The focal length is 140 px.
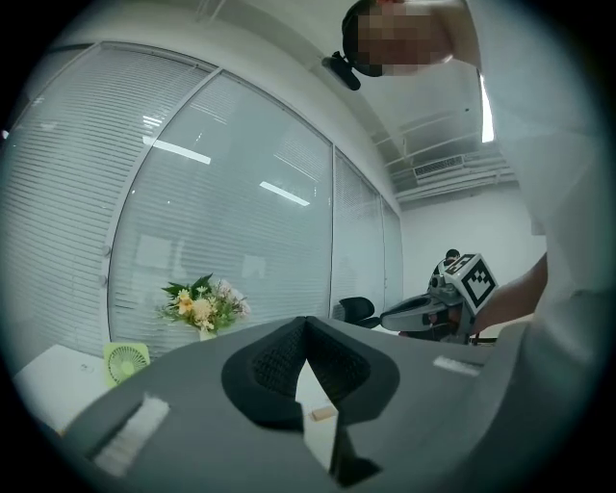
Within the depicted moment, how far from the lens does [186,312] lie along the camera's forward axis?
284 millimetres

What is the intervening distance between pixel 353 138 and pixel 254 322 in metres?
2.168

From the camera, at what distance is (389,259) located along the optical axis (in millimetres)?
1856

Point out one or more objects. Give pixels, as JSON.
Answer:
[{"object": "window blinds", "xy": [241, 212]}]

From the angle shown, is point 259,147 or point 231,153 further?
point 259,147

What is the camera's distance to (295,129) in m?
0.894

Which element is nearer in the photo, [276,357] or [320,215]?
[276,357]

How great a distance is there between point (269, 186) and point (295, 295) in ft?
1.938

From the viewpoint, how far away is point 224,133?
55.4 cm

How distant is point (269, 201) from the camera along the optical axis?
0.704m

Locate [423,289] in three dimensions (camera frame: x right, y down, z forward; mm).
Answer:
(2027, 777, 2119)

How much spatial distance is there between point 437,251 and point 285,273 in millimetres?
2804

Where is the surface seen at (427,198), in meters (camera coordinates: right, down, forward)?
(2.423, -0.955, 2.409)

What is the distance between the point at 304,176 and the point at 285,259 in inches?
21.87

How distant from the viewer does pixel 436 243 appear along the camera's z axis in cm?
215.9

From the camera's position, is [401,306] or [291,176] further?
[291,176]

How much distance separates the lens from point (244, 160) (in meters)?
0.627

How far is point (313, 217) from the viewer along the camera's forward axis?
906 mm
